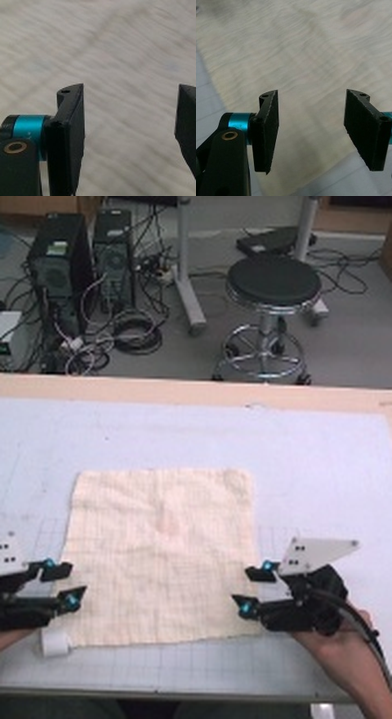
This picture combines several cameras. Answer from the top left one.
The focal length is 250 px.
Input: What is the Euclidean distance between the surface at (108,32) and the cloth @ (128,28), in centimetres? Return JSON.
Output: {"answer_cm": 1.9}
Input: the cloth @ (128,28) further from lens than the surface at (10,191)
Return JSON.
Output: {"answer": true}
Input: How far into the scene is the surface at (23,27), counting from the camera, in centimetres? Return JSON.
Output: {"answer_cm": 20.0}
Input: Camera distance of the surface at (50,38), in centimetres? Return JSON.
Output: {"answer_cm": 19.5}
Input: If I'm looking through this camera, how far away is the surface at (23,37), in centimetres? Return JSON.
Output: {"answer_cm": 19.3}
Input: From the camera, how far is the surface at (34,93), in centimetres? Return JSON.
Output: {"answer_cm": 16.3}
